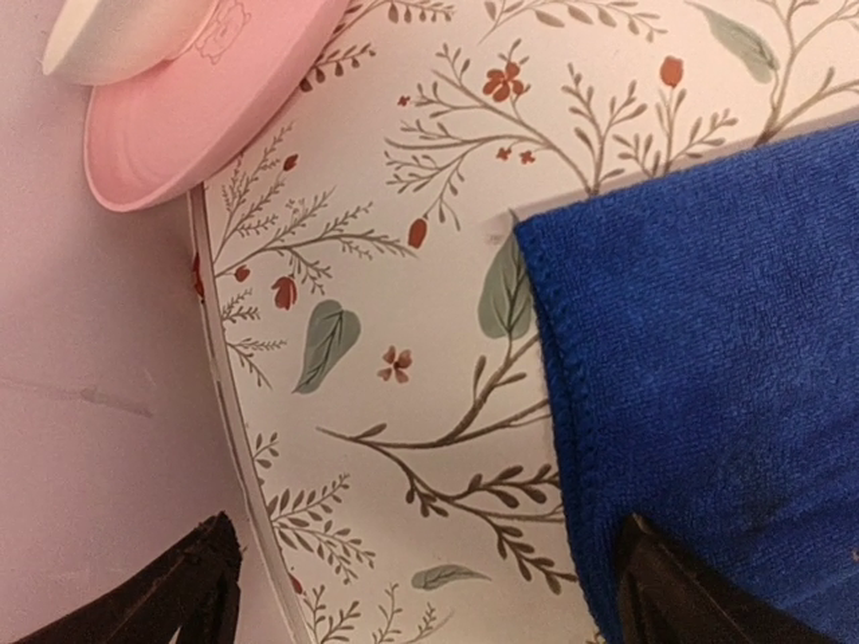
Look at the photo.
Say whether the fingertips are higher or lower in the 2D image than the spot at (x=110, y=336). In the 2D image, the fingertips appear lower than the spot at (x=110, y=336).
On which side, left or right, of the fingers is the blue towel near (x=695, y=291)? Right, judging by the image.
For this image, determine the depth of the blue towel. Roughly 9.2 cm.
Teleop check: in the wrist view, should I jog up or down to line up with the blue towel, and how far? Shift 5.3 cm up to line up.
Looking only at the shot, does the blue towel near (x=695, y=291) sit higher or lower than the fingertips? The blue towel near (x=695, y=291) is higher in the shot.
